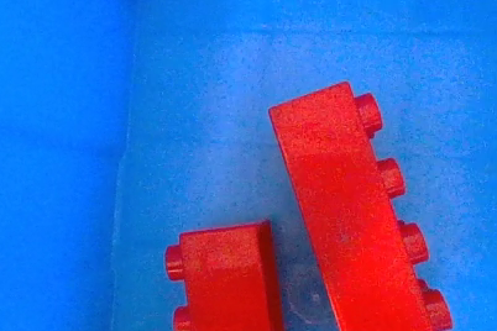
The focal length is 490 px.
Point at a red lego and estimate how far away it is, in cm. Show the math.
Pixel: (391, 316)
Edge pixels: (313, 245), (394, 217)
Span in pixels = √((394 − 313)² + (245 − 217)²) = 86 px
Physical span ≈ 1.9 cm
Distance from the camera = focal length × physical span ÷ span in pixels = 490 × 1.9 ÷ 86 = 10.8 cm
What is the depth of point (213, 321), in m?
0.113
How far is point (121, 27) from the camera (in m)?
0.153
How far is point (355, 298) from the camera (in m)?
0.109
